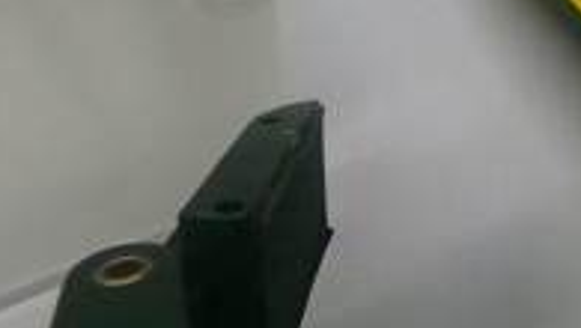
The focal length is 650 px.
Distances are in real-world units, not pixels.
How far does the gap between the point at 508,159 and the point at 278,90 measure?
57mm

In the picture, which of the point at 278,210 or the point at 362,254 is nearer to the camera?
the point at 278,210

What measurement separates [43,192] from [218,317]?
9.1 cm

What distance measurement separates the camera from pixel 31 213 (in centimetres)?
15.3

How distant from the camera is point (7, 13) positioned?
18.1cm

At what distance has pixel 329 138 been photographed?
0.15 meters

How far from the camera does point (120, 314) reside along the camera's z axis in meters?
0.07

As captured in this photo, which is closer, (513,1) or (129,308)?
(129,308)

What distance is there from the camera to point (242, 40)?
16.9 centimetres

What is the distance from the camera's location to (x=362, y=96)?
15.4 centimetres

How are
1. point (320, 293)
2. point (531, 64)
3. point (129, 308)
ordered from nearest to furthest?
point (129, 308), point (320, 293), point (531, 64)

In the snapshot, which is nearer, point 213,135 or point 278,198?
point 278,198

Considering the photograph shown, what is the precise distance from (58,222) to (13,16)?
6.1 centimetres

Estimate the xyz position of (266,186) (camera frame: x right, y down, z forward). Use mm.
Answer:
(-2, 3, 78)

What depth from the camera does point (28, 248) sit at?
0.492ft

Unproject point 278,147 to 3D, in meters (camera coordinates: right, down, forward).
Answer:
(-0.001, -0.002, 0.087)

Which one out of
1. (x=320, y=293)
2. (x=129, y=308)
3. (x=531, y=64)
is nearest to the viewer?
(x=129, y=308)

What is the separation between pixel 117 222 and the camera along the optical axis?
0.15m

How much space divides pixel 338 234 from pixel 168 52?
0.07 metres

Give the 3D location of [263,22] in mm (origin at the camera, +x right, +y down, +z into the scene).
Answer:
(-7, -37, 172)

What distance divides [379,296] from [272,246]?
0.177ft

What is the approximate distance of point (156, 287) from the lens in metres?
0.07

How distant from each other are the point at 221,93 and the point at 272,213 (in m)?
0.09
